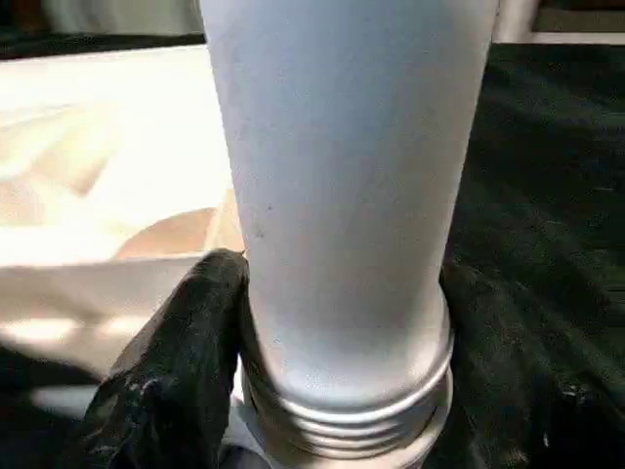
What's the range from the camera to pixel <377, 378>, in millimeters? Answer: 74 mm
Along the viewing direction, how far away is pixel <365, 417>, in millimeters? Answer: 73 mm
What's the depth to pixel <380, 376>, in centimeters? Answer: 7.4 cm
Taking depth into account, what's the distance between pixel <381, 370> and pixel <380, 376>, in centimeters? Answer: 0.1 cm
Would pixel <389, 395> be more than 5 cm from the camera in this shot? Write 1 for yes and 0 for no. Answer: 1
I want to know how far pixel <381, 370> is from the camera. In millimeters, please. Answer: 74 mm
